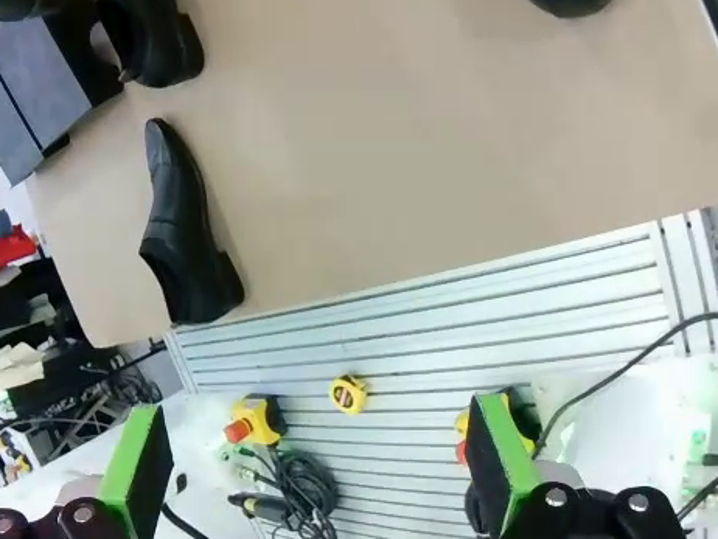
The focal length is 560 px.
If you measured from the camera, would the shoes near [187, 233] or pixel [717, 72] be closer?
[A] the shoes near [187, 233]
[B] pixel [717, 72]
[B]
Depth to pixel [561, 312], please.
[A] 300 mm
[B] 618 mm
[B]
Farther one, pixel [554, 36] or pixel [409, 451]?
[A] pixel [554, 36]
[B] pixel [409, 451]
[B]
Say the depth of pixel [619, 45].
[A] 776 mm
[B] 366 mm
[B]
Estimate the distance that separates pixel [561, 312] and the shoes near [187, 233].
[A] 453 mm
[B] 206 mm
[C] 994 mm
[A]
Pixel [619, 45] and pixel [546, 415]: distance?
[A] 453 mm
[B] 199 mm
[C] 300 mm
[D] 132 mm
[A]
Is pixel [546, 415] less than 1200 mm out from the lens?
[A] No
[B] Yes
[B]
